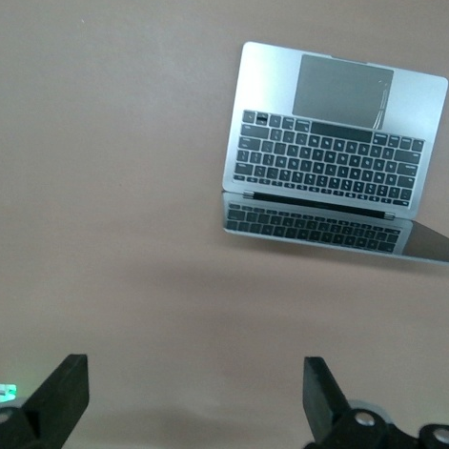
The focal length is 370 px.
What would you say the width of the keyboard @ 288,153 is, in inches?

3.9 inches wide.

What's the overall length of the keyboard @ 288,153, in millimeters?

Somewhere around 271 millimeters.

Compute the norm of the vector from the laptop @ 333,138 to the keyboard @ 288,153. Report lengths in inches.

I'd say 2.7 inches.

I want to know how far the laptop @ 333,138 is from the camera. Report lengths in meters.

The camera is 0.538 meters from the laptop @ 333,138.

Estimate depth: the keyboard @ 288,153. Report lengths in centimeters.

Around 54.0 centimeters.

